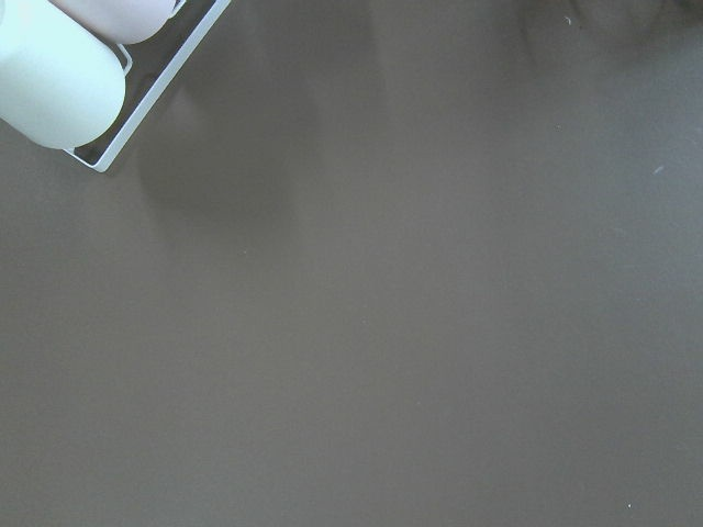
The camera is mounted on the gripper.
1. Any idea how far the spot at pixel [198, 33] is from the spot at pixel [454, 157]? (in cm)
22.2 centimetres
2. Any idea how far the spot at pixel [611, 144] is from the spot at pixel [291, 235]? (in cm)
25.9 centimetres
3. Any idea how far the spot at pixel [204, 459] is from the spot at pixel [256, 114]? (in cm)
26.4 centimetres
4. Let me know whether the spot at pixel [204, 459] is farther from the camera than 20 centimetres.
yes
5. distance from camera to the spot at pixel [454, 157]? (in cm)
39.7 centimetres
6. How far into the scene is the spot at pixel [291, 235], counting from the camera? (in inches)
15.3 inches
